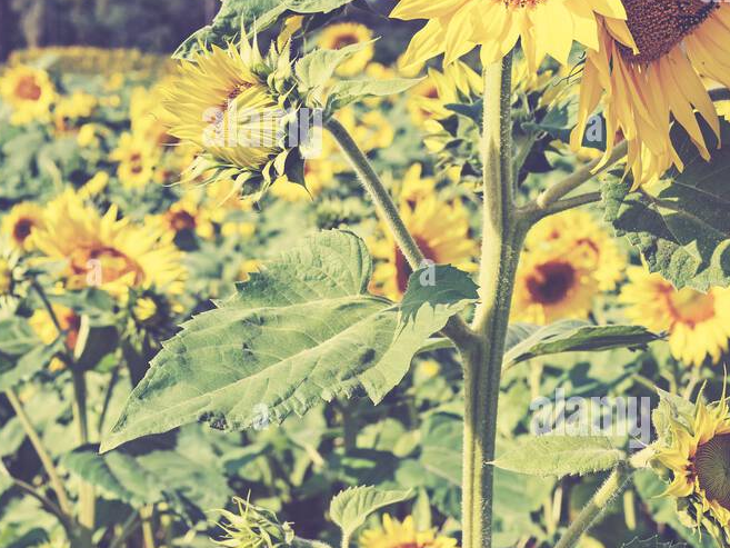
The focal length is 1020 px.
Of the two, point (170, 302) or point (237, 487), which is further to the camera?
point (237, 487)

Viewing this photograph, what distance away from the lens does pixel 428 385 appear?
3.67 m

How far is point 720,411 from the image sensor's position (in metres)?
1.45

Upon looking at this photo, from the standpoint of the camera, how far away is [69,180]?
537 cm

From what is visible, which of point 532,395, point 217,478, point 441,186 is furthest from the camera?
point 441,186

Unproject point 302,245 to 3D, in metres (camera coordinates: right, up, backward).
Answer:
(-0.09, 0.04, -1.51)

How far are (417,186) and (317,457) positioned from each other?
944 mm

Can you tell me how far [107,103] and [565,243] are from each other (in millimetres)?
5328

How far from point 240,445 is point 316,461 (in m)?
0.29

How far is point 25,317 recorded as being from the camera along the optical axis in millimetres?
2837

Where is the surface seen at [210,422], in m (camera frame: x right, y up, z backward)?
(-0.18, -0.17, -1.21)

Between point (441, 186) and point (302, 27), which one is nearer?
point (302, 27)

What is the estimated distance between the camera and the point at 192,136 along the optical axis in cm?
132

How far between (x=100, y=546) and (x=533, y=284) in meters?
1.63

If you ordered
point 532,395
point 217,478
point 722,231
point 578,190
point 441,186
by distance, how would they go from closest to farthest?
1. point 722,231
2. point 578,190
3. point 217,478
4. point 532,395
5. point 441,186

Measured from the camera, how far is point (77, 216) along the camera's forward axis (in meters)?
2.82

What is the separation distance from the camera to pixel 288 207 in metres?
5.07

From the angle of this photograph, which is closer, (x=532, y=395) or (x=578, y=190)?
(x=578, y=190)

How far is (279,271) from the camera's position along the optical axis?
1.47 m

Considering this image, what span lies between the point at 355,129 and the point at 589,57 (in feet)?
16.8

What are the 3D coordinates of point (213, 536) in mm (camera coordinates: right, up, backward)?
(-445, -763, -3033)

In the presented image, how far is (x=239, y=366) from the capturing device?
1281 mm

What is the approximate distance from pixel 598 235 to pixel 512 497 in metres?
1.17
